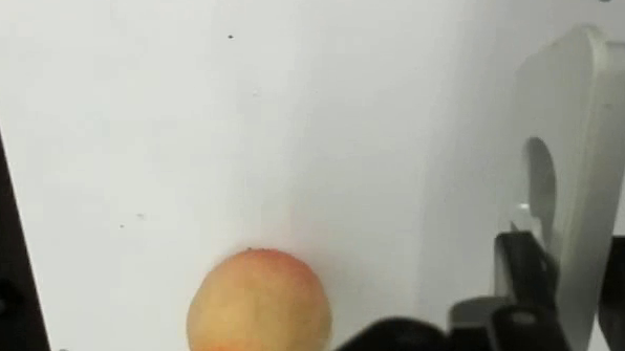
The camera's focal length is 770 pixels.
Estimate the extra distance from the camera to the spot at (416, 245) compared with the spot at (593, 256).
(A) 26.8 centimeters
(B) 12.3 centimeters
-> (A) 26.8 centimeters
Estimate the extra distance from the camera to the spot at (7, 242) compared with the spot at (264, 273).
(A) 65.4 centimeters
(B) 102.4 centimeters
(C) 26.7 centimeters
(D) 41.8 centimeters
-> (B) 102.4 centimeters
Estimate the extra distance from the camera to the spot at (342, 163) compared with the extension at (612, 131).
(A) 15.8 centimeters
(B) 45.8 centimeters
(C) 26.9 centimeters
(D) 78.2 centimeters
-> (C) 26.9 centimeters
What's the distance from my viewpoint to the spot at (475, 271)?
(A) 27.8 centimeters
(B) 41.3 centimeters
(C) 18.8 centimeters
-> (B) 41.3 centimeters
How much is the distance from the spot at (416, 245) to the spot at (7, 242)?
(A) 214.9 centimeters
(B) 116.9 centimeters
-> (B) 116.9 centimeters
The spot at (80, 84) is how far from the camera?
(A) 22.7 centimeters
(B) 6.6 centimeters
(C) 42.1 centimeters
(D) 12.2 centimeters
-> (C) 42.1 centimeters
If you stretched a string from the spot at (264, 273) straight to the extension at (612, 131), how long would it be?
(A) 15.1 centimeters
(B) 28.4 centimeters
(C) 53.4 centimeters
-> (B) 28.4 centimeters
